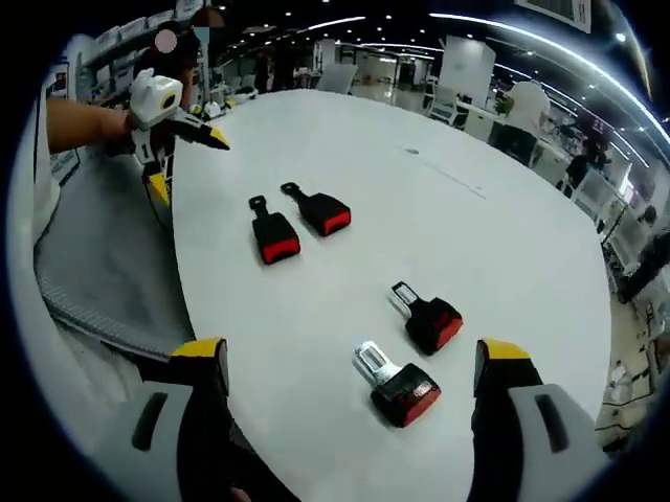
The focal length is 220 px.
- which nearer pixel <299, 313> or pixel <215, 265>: pixel <299, 313>
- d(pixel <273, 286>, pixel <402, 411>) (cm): 18.9
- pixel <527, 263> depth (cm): 28.6
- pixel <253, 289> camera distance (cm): 24.3
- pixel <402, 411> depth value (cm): 13.8
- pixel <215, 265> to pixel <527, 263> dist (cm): 49.4
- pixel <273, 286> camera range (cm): 24.8
